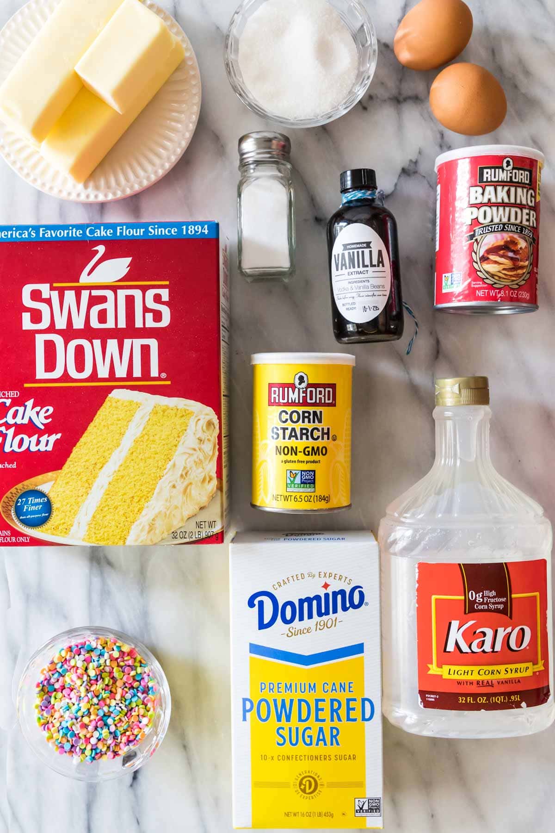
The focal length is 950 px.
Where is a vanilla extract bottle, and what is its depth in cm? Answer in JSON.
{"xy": [364, 263], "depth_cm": 60.0}
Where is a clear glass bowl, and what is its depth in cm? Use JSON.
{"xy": [65, 761], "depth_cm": 63.2}
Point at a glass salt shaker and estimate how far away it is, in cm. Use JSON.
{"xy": [265, 207], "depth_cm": 61.7}
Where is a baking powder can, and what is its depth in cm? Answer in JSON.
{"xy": [487, 230], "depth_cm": 60.0}
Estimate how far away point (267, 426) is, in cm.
60.0
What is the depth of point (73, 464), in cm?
59.3
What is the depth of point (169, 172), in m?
0.658
